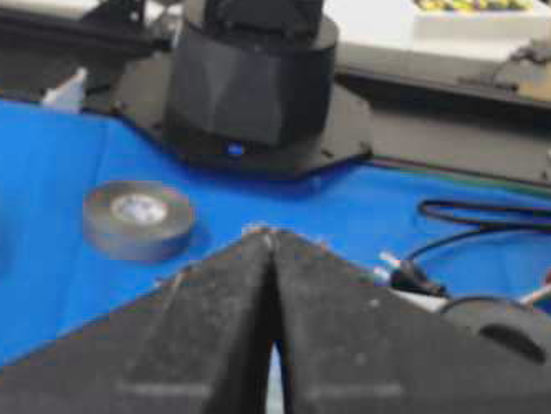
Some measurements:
In the comparison between the surface at <399, 385> and the surface at <250, 254>, the closer to the camera is the surface at <399, 385>.
Relative to the camera, the surface at <316, 373> sits at a depth of four inches.
The surface at <341, 285> sits five inches from the camera.
The depth of the surface at <396, 370> is four inches.
In this photo, of the surface at <300, 265> and the surface at <128, 318>, the one closer to the camera is the surface at <128, 318>.
As the crow flies, the surface at <341, 285> to the surface at <128, 318> is one inch.
